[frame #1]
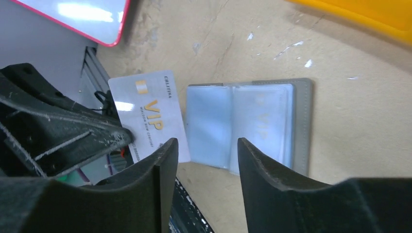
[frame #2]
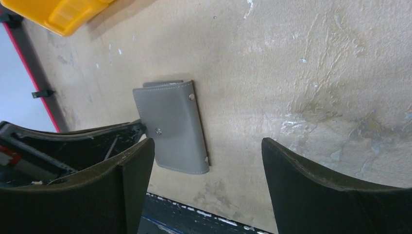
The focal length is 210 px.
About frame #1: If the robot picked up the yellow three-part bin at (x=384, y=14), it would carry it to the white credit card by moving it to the left in the frame.
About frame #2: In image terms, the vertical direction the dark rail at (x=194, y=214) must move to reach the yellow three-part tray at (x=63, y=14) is up.
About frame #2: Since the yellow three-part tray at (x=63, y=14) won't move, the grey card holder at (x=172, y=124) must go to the left in the image to meet it.
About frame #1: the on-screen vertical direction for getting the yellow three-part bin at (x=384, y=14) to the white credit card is down
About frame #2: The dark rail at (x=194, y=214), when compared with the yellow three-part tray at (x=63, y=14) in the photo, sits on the right.
